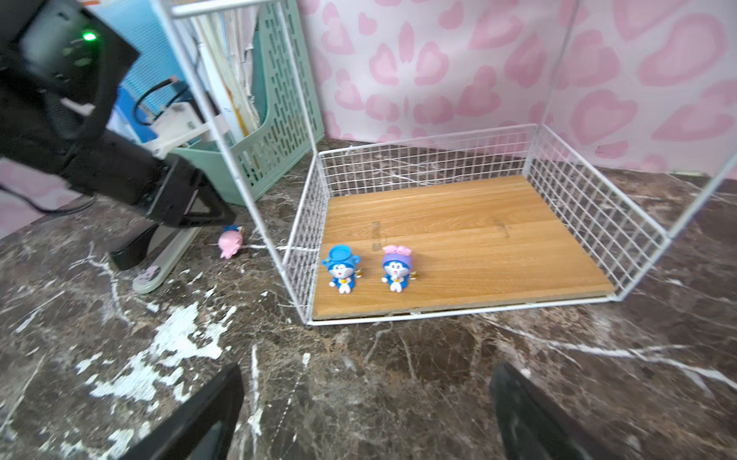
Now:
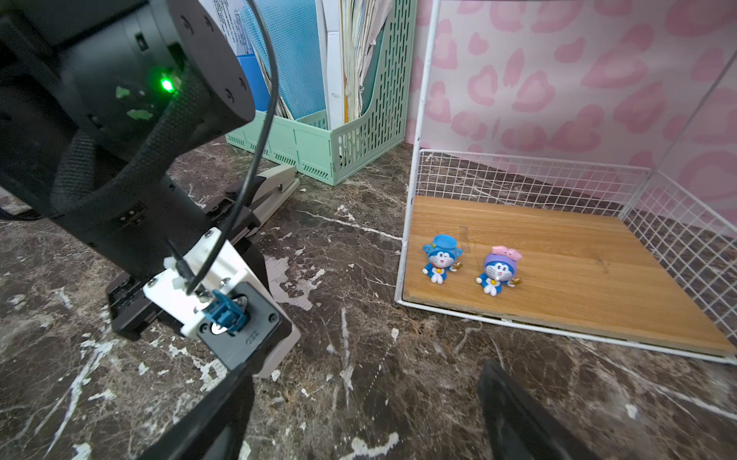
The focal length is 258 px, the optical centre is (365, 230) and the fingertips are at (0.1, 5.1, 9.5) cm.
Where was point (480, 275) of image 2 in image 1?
[385, 274]
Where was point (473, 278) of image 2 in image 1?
[380, 278]
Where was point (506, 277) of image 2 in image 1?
[403, 273]
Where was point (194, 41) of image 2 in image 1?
out of view
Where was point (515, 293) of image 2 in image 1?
[421, 283]
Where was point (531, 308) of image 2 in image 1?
[435, 294]
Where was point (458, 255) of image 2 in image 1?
[357, 262]
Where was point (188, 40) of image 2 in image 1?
out of view
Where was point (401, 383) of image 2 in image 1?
[310, 412]
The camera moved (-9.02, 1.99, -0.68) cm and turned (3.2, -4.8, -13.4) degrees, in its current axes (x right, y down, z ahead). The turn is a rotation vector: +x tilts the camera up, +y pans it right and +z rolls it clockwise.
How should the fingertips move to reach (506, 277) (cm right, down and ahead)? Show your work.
In image 1: (403, 273)
Lens distortion: small
Corrected for the turn = (403, 273) rotated by (-3.2, 4.8, 13.4) degrees = (413, 299)
Disparity in x = 413 - 506 = -93 px
Pixels from centre = 413 - 365 = 48 px
Depth = (focal length * move right - pixels from centre * move ahead) / disparity = (258 * (-9.02) - 48 * (-0.68)) / (-93) = (-2327.16 - (-32.64)) / (-93) = -2294.52 / (-93) = 24.7 cm
Right of the camera: about 13.5 cm
Down from the camera: about 4.2 cm
From the fingertips = (right, down, depth) - fingertips = (13.5, 4.2, 24.7) - (0.1, 5.1, 9.5) = (13.4, -0.9, 15.2) cm
Would closing now pinch that exact spot? no
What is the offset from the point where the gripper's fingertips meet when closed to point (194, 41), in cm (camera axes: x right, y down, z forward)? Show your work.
In image 1: out of view, so can't triangulate
Depth by eye: about 10.9 cm
Right of the camera: about -7.2 cm
Down from the camera: about -7.5 cm
From the fingertips = (right, down, depth) - fingertips = (-7.2, -7.5, 10.9) - (0.1, 5.1, 9.5) = (-7.3, -12.6, 1.4) cm
Would closing now pinch that exact spot? no
